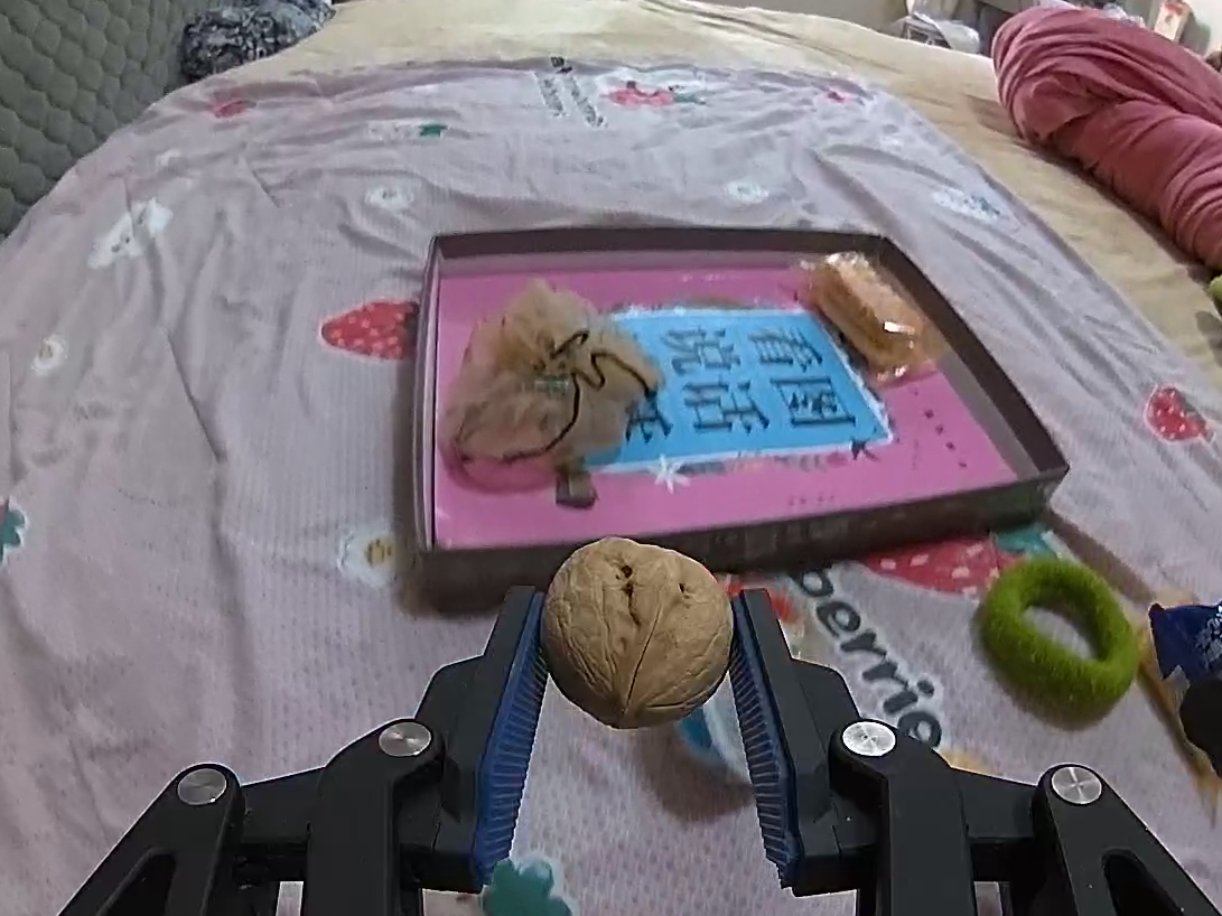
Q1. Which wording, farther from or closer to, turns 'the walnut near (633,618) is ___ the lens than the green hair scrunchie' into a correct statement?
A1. Closer to.

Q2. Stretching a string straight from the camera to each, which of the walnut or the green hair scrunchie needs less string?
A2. The walnut.

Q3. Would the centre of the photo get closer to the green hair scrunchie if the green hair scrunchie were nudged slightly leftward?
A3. Yes.

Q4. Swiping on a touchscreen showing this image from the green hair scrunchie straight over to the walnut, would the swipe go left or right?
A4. Left.

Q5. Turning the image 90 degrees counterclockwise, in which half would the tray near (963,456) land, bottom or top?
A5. Top.

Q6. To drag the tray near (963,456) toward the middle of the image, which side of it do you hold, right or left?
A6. Left.

